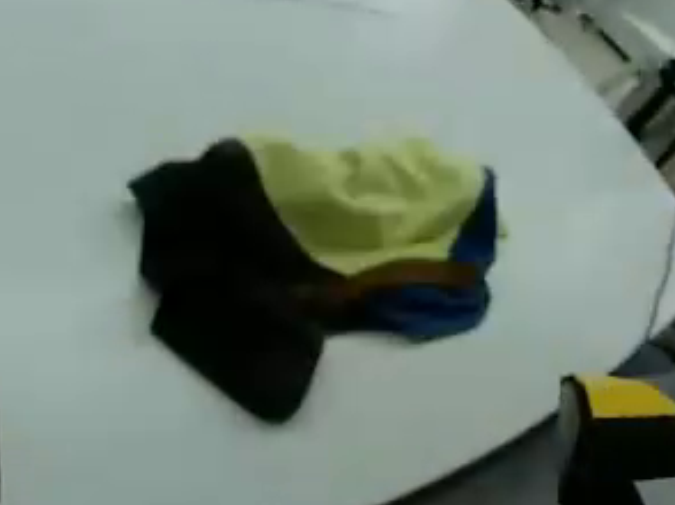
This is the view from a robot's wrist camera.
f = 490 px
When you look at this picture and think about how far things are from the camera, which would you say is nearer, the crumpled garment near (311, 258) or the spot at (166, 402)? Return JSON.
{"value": "spot at (166, 402)"}

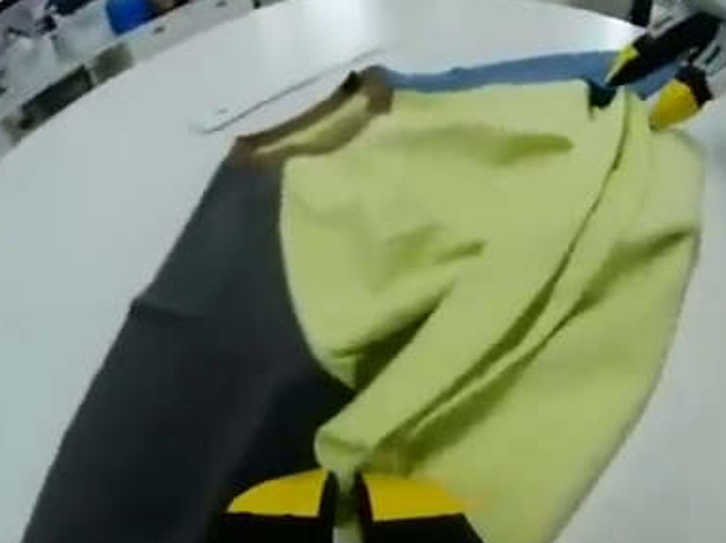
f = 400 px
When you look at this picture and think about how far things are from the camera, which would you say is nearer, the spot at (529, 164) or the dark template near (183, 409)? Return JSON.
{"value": "dark template near (183, 409)"}

